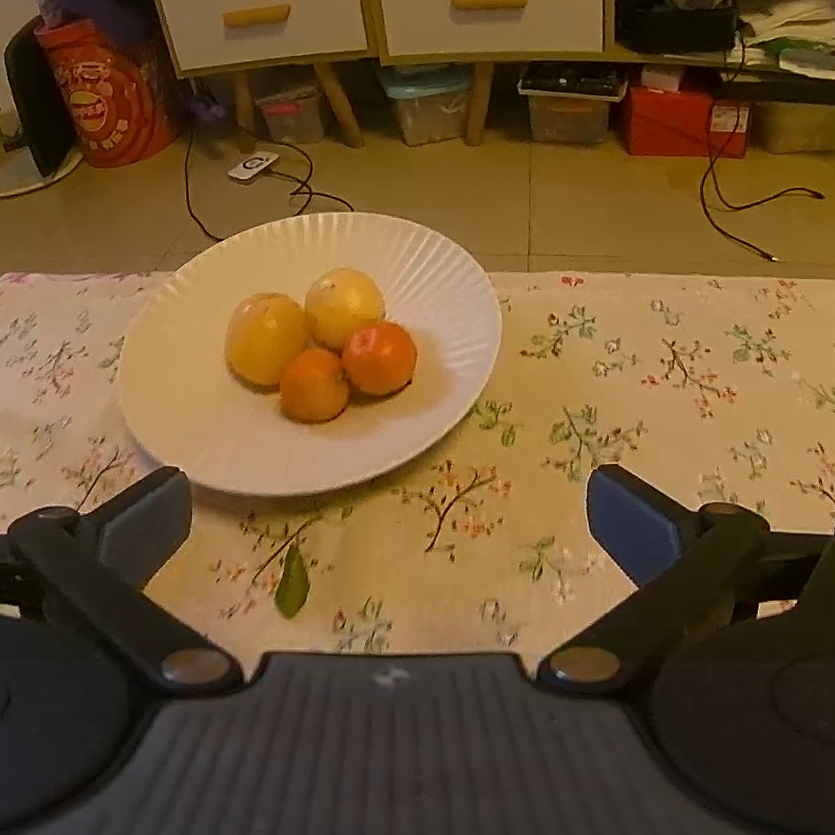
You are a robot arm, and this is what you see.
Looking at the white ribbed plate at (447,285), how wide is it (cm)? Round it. About 21 cm.
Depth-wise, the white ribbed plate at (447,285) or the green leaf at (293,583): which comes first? The green leaf sits closer.
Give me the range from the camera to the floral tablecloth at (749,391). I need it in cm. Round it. About 32 cm from the camera.
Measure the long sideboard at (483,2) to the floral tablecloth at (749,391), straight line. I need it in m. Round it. About 0.83 m.
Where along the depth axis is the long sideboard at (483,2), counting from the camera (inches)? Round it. I'd estimate 37 in.
